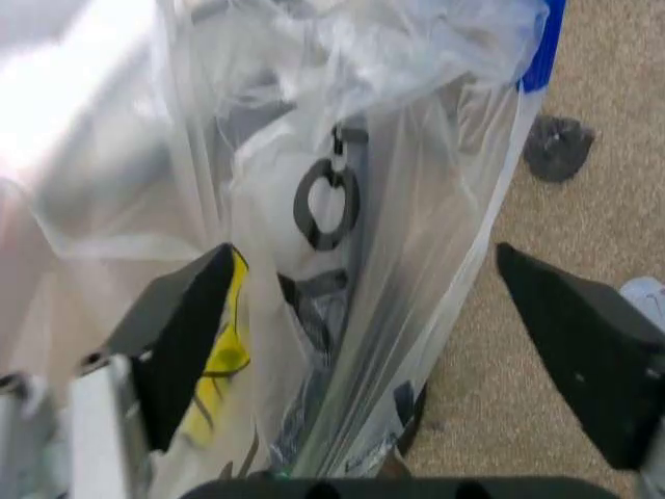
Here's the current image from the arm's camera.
* **camera depth of point x=601, y=139:** 341 mm
* **camera depth of point x=553, y=253:** 329 mm
* **camera depth of point x=540, y=134:** 368 mm
* **camera depth of point x=620, y=193:** 320 mm
* **camera depth of point x=520, y=444:** 294 mm
